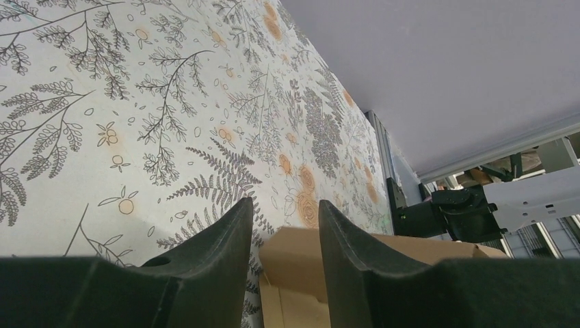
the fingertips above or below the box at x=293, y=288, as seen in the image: above
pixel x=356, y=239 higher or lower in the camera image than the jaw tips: lower
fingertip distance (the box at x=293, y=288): 81mm
